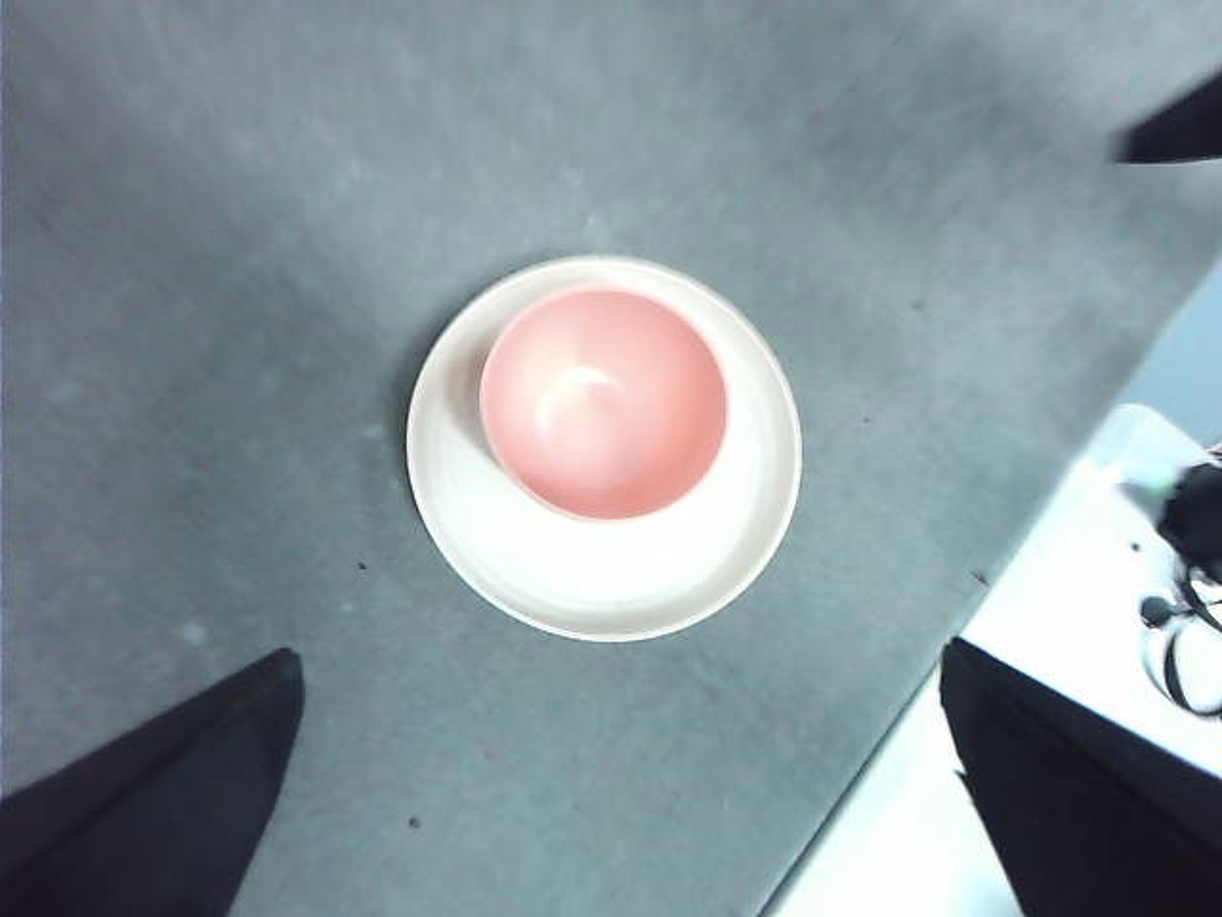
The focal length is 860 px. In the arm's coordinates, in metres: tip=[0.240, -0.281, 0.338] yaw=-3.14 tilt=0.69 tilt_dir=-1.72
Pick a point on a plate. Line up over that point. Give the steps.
Plate: at (652, 574)
Where the gripper would land: (548, 729)
Gap right in the picture ≈ 0.050 m
Gap up in the picture ≈ 0.076 m
Picture right, in the arm's axes = (cos(yaw), sin(yaw)) = (cos(-3.14), sin(-3.14)) = (-1.000, -0.002)
Picture up, in the arm's axes = (-sin(yaw), cos(yaw)) = (0.002, -1.000)
Move = gap right × picture right + gap up × picture up = 0.050 × (-1.000, -0.002) + 0.076 × (0.002, -1.000) = (-0.050, -0.076) m
Target = tip + move = (0.240, -0.281) + (-0.050, -0.076) = (0.190, -0.357) m
Distance to move = √((-0.050)² + (-0.076)²) = 0.091 m
Lined up already (within 0.02 m)? 0.091 ≥ 0.02, so no
